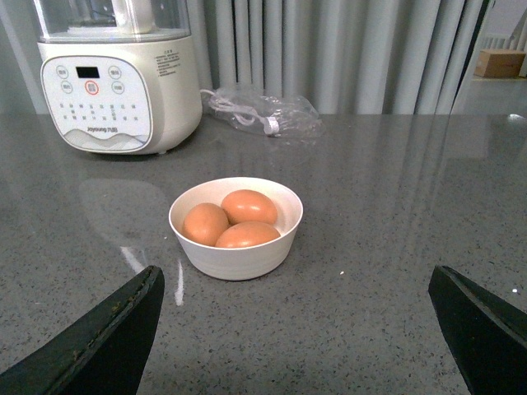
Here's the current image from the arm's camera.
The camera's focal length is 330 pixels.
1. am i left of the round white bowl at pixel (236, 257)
no
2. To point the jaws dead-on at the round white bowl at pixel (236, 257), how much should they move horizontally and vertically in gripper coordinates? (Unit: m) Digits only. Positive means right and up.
[-0.029, -0.093]
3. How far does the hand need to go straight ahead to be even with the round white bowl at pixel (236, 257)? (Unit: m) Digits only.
0.120
